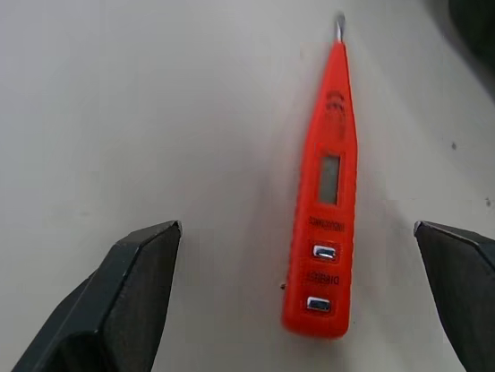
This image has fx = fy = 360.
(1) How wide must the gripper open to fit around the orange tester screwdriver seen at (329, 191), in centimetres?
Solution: 1.6
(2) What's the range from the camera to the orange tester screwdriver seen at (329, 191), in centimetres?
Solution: 10.2
